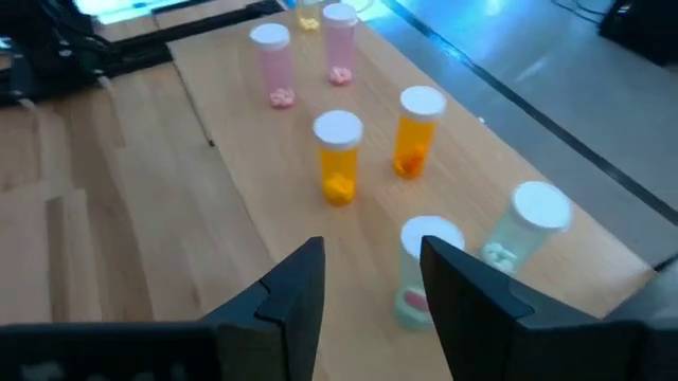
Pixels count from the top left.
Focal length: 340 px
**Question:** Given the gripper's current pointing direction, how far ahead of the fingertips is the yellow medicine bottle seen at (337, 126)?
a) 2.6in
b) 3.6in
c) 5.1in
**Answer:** b

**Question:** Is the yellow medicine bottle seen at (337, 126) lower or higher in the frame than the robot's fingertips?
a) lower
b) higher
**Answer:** b

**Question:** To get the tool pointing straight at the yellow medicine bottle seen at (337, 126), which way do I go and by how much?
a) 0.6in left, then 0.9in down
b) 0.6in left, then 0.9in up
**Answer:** b

